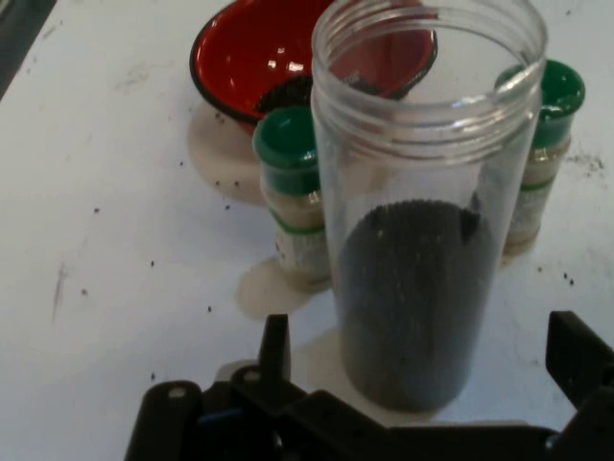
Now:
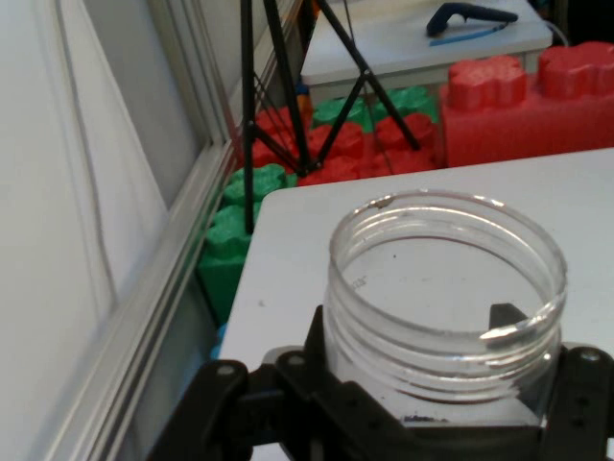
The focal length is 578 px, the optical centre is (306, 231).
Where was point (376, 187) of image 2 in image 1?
out of view
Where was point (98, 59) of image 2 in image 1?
out of view
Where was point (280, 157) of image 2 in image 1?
out of view
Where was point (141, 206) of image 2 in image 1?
out of view
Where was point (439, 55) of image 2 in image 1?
out of view
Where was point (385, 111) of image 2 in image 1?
out of view
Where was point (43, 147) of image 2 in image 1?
out of view
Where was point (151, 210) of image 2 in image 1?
out of view
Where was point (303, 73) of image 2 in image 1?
out of view
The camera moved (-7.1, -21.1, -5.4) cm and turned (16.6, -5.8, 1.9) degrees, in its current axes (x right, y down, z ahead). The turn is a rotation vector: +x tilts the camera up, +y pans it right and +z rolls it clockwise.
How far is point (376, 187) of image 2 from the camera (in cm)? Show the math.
Match in image 1: out of view, so can't triangulate
Estimated depth: about 94.3 cm
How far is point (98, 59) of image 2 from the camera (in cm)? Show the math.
Match in image 1: out of view, so can't triangulate
Estimated depth: about 90.5 cm
